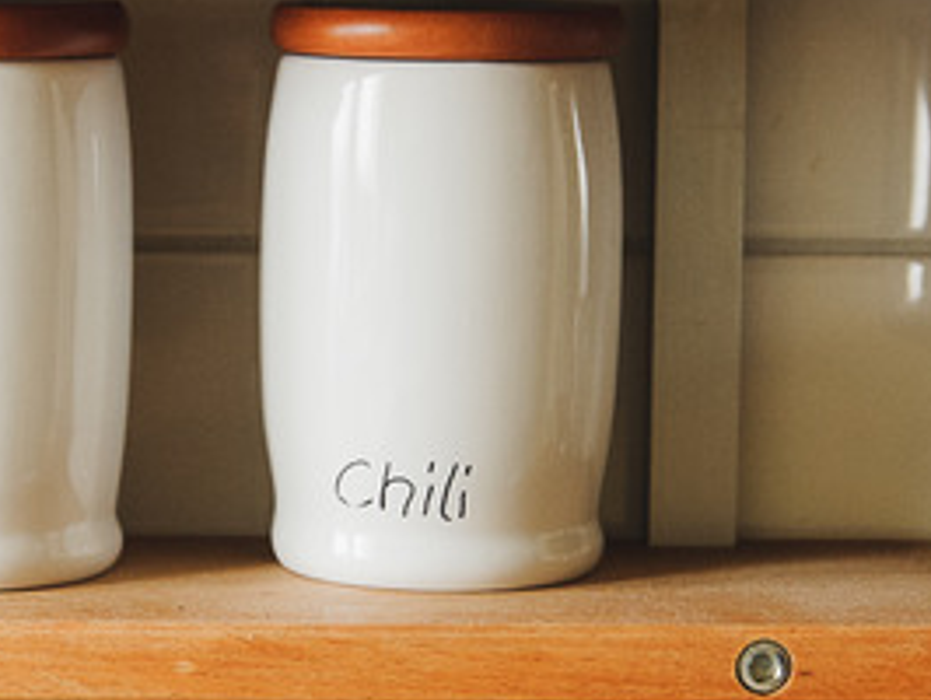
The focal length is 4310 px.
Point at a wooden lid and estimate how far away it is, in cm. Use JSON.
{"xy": [449, 29], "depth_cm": 81.5}
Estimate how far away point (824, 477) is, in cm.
92.7
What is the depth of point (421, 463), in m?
0.834
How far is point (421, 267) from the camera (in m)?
0.823
